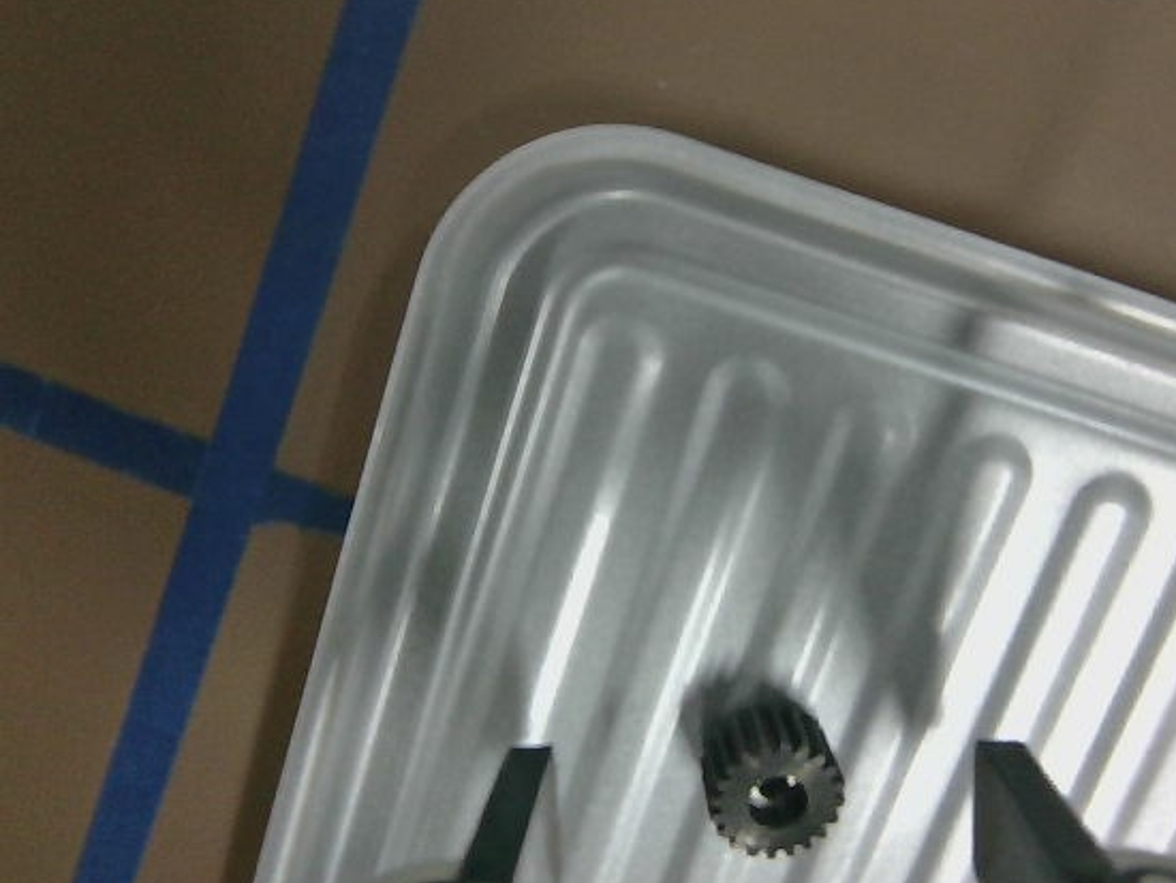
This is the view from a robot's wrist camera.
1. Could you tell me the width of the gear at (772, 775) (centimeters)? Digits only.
2.1
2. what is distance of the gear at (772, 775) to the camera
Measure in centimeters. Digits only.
15.7
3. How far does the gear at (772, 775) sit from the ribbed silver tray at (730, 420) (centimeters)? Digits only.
5.7
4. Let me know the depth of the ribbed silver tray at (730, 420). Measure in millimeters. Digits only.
154
